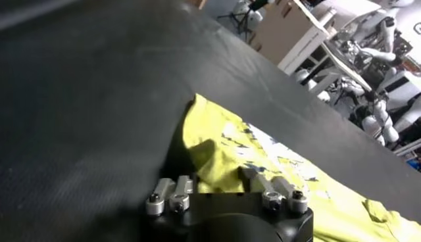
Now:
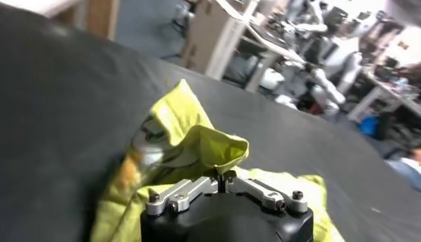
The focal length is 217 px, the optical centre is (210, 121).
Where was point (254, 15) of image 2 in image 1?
[325, 28]
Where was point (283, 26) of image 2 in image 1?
[348, 45]
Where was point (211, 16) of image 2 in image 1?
[288, 19]
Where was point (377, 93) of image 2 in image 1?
out of view
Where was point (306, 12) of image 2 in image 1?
[376, 36]
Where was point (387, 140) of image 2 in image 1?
out of view
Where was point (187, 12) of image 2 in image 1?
[248, 8]
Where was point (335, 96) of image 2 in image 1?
[389, 132]
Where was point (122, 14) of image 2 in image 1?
out of view
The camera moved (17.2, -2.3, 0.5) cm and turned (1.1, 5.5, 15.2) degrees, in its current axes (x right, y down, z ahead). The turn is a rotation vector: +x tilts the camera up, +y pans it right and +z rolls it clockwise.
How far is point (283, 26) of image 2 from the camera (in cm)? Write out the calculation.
In image 1: (348, 45)
Lens distortion: small
Corrected for the turn = (348, 45) rotated by (-1.1, -5.5, -15.2) degrees = (297, 24)
Shift in x = 297 − 283 = 14 px
Pixels from centre = 297 − 210 = 87 px
Depth = (focal length × move right − pixels from centre × move ahead) / shift = (217 × 17.2 − 87 × 0.5) / 14 = (3732.4 − 43.5) / 14 = 3688.9 / 14 = 263.5 cm
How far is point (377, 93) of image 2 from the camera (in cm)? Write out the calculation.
In image 1: out of view, so can't triangulate
Depth by eye ≈ 316.1 cm
